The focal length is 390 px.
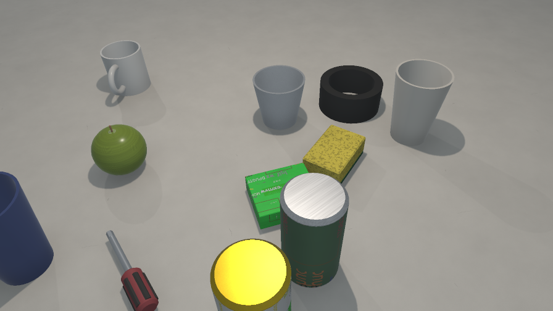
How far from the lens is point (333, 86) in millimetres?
678

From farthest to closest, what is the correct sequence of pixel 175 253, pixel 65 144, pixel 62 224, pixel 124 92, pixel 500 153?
pixel 124 92, pixel 65 144, pixel 500 153, pixel 62 224, pixel 175 253

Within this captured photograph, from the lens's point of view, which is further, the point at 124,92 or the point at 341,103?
the point at 124,92

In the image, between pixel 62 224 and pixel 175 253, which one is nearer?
pixel 175 253

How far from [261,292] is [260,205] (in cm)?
18.9

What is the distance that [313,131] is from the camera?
24.51 inches

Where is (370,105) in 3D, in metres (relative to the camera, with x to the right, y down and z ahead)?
(0.150, -0.080, 0.617)

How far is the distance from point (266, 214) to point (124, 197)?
0.206 m

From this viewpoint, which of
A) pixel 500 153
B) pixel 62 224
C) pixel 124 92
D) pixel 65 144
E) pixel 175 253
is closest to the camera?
pixel 175 253

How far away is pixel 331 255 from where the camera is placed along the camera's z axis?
1.275ft

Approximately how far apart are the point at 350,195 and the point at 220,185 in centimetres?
18.0

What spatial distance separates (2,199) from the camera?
16.96 inches

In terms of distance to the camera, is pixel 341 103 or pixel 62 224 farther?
pixel 341 103

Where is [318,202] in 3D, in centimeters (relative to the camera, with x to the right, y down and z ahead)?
(3.9, 4.3, 35.9)

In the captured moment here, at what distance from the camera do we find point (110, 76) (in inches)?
25.38

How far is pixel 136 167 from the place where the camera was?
1.788 feet

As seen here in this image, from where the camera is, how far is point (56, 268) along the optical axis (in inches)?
17.83

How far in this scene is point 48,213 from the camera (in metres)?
0.513

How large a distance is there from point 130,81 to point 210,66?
0.161 m

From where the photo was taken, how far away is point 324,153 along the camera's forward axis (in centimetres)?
53.6

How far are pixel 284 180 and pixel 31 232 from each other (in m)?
0.295

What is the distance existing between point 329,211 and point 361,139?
230mm

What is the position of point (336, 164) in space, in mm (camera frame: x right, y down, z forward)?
(80, 12, 521)
